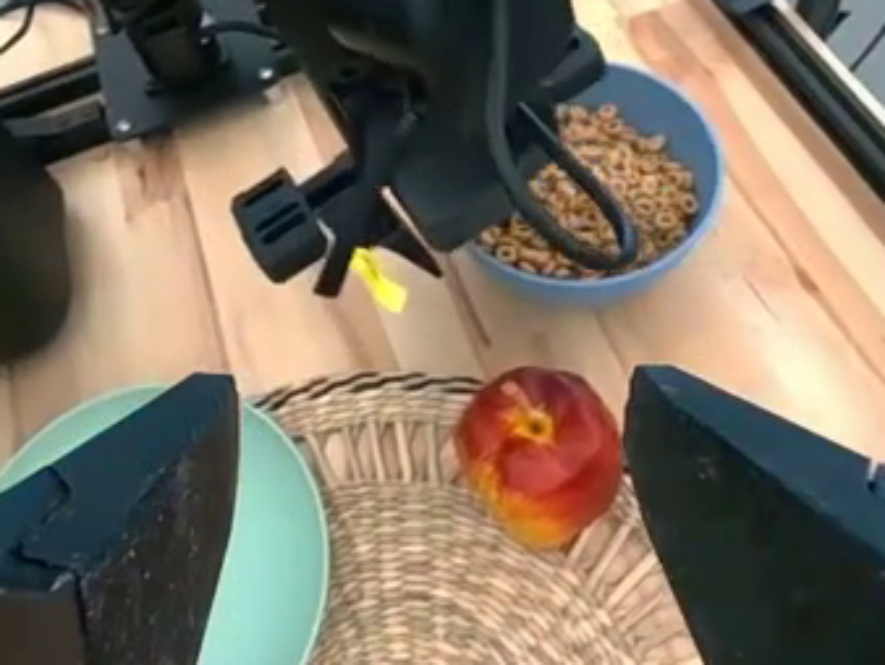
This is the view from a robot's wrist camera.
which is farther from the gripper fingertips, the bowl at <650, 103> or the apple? The bowl
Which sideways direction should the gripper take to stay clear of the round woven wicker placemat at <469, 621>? Left
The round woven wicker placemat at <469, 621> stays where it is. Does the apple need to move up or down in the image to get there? Down
